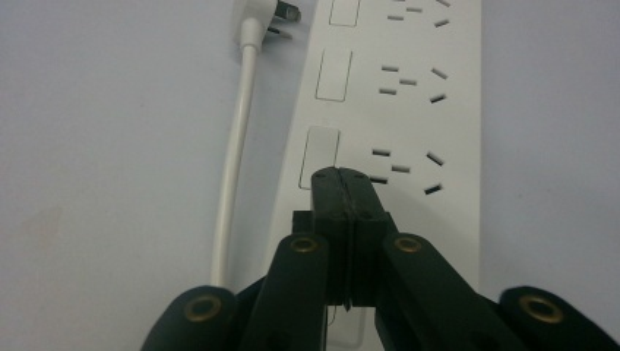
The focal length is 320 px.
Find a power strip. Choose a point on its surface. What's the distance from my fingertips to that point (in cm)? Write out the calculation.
Where the fingertips would meet: pixel (334, 199), depth ≈ 11.2 cm
Power strip: pixel (386, 119), depth ≈ 14.2 cm
Ahead = object depth − fingertip depth = 14.2 − 11.2 = 3.0 cm
Right of the fingertips ≈ 2.6 cm
Down from the fingertips ≈ -3.4 cm
Total distance = √(ahead² + right² + down²) = √(3.0² + 2.6² + (-3.4)²) = 5.2 cm
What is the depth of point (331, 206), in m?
0.08
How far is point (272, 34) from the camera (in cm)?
19.1
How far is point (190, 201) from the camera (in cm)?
16.2
